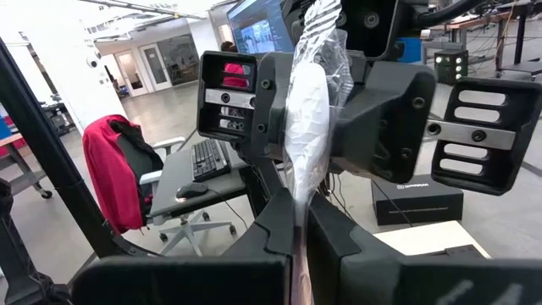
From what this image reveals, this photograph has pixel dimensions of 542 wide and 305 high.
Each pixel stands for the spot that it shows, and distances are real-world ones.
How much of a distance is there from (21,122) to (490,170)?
0.58 metres

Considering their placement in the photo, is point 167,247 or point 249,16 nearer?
point 249,16

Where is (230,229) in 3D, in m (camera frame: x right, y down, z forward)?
(-0.320, 0.594, 2.186)

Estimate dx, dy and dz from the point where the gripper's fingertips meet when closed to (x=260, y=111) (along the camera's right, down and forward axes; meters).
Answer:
(-0.017, -0.043, 0.050)

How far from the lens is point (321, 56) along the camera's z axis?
4.11 inches

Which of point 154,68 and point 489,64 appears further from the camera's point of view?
point 154,68

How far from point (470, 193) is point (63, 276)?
10.732 feet

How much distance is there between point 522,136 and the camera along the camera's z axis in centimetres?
13.9

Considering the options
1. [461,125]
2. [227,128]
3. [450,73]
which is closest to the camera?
[461,125]

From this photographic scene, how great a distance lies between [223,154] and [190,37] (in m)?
4.99

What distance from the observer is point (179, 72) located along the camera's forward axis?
18.091 feet

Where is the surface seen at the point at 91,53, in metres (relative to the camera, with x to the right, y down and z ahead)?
(-2.412, -1.352, 3.675)

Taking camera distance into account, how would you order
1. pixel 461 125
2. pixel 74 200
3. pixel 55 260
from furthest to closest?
pixel 55 260 → pixel 74 200 → pixel 461 125

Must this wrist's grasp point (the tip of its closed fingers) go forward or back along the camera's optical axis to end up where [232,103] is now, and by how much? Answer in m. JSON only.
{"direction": "forward", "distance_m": 0.070}

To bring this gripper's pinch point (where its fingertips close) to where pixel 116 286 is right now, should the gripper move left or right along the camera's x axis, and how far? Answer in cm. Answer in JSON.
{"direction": "left", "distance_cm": 3.1}

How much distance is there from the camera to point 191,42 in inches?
214.39

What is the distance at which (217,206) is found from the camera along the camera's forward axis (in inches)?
101.84

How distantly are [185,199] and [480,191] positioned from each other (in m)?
0.95

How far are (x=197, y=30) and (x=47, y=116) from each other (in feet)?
18.24

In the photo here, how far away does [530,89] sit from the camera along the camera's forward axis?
138 mm

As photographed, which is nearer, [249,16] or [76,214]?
[76,214]

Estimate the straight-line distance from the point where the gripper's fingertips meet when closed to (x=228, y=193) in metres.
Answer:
0.92

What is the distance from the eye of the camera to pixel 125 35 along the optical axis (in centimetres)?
501.9

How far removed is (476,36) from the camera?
16.501 feet

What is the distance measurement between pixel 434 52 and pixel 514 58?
3.659ft

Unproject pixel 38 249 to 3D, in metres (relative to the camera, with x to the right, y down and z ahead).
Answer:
(-2.257, 0.924, 2.650)

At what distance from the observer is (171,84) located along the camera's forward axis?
554.3 cm
